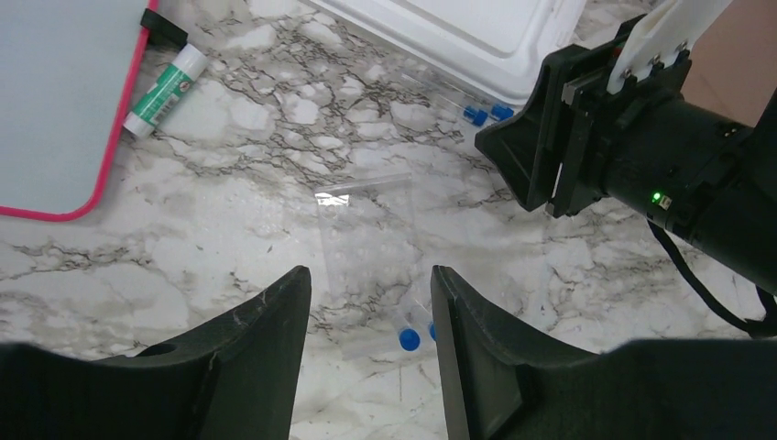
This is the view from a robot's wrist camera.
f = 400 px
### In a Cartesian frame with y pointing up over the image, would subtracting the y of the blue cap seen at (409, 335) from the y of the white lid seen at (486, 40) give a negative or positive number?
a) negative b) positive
b

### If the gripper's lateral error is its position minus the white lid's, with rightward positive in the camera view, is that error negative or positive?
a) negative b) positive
a

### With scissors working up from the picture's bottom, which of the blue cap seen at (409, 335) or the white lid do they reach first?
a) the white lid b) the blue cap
b

